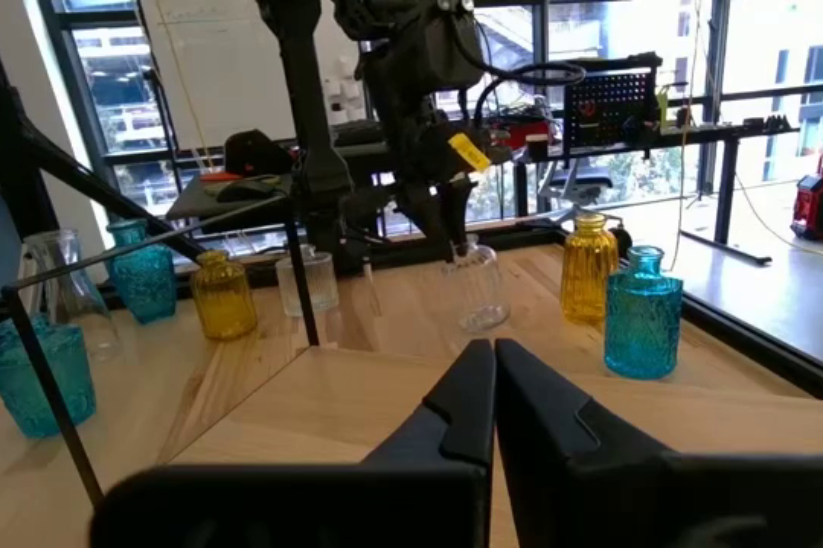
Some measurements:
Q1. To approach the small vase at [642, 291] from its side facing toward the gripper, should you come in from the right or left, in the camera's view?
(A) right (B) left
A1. B

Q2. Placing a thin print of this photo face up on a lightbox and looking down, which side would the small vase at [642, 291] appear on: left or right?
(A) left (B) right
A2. B

